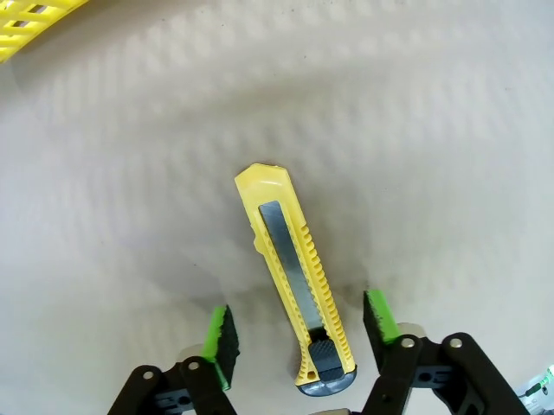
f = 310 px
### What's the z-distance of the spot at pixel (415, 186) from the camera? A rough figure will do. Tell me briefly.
13 centimeters or so.

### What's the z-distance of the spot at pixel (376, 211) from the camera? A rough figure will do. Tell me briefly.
14 centimeters or so.

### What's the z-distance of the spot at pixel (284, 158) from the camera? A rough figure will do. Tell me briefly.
13 centimeters or so.

